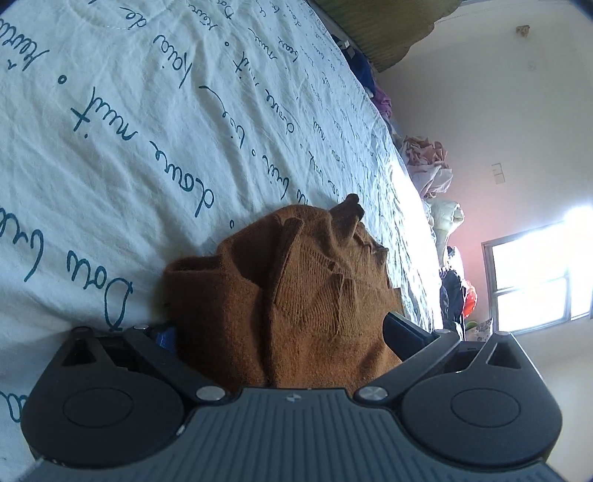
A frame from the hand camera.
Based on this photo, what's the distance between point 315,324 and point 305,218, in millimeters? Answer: ~86 millimeters
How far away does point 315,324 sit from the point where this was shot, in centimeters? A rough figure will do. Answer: Approximately 20 centimeters.
